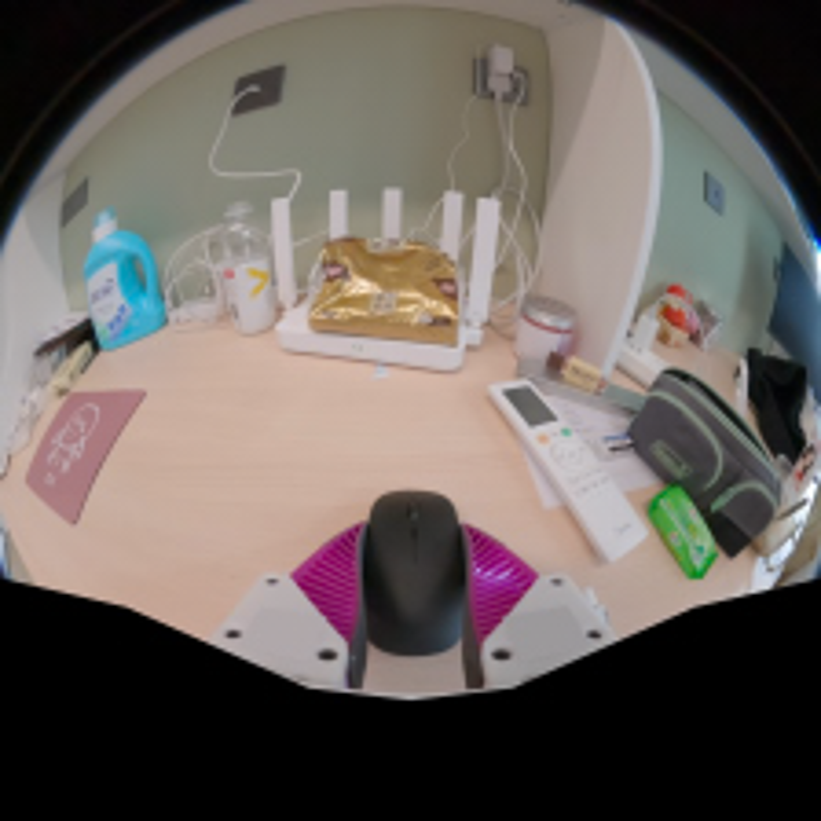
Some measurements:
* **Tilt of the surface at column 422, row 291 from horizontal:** 62 degrees
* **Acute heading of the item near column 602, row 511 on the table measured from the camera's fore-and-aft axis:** 23 degrees
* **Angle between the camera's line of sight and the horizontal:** 41 degrees
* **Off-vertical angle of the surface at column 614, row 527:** 87 degrees
